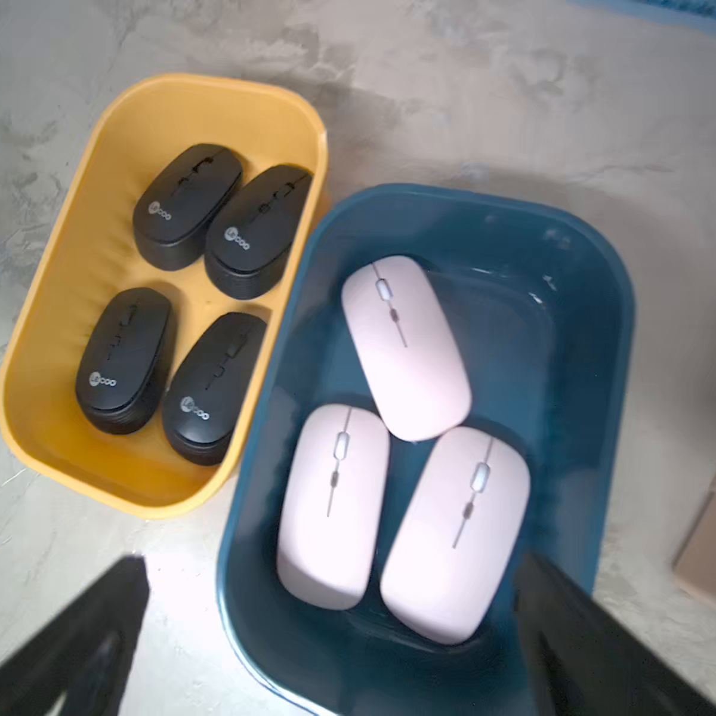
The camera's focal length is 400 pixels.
What is the two-direction offset between the gripper axis and the blue bin @ <529, 277> in cm?

right by 12.2 centimetres, then up by 1.7 centimetres

Is the black oval mouse @ <211, 379> less than 8 centimetres from where the fingers end? Reply YES or NO.

NO

What move do the gripper fingers need, in their own frame, to reach the yellow bin @ <171, 113> in cm?

left by 11.3 centimetres, then up by 10.4 centimetres, then forward by 25.6 centimetres

Quick check: fingertips to the blue bin @ <529, 277>, along the approach axis, how far in cm?

approx. 18.1 centimetres

